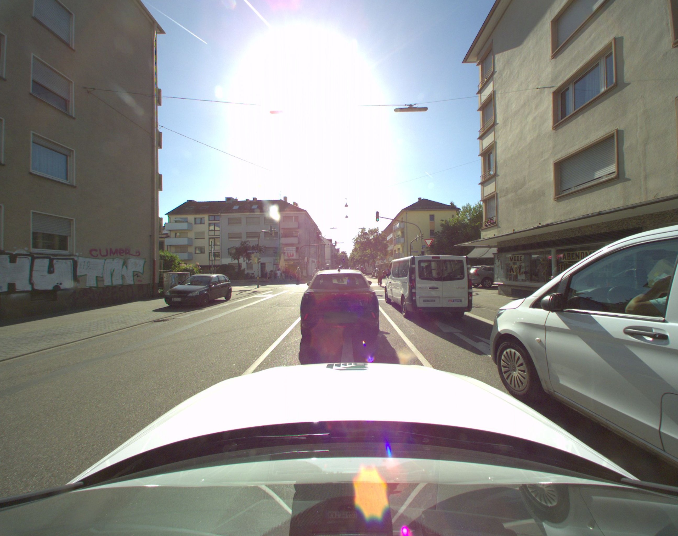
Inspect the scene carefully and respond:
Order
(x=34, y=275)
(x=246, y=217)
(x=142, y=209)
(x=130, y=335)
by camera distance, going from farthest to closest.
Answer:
(x=246, y=217), (x=142, y=209), (x=34, y=275), (x=130, y=335)

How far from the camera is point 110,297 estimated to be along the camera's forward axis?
11.7 m

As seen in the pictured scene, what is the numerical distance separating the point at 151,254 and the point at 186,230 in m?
39.0

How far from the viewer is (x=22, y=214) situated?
8.58m

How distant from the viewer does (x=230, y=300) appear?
13979mm

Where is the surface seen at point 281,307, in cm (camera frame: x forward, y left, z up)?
(1045, 259, -168)

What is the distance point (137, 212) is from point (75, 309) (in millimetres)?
5457

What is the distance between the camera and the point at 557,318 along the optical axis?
2457 millimetres

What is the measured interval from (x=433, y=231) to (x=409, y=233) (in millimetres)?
6141

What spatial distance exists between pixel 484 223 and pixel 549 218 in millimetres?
4938

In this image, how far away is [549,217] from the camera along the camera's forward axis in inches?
404

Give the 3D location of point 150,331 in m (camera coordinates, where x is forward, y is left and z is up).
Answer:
(6.69, 5.11, -1.70)

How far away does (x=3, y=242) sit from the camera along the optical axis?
26.8 feet

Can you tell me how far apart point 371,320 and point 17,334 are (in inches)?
348

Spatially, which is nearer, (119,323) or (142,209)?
(119,323)

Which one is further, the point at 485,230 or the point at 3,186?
the point at 485,230

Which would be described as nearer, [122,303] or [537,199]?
[537,199]

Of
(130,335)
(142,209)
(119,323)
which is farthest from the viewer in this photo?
(142,209)

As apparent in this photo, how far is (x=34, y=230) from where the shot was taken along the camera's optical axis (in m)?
8.88

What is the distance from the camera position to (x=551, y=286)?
2617 mm

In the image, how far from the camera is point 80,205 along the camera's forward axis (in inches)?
411

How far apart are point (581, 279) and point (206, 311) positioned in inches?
427

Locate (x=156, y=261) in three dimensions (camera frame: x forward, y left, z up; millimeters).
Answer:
(14528, 10741, 287)
